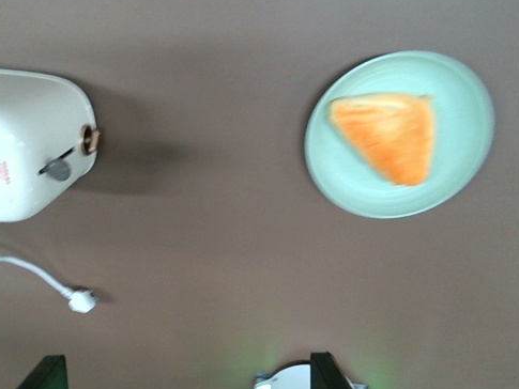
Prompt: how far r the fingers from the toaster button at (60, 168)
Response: Something like 317 mm.

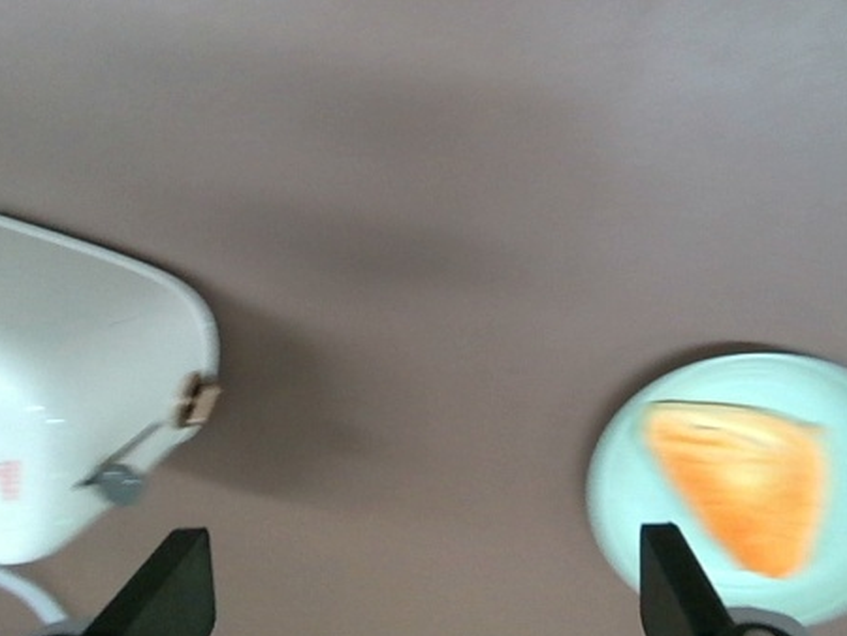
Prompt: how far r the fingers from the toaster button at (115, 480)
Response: Something like 289 mm.

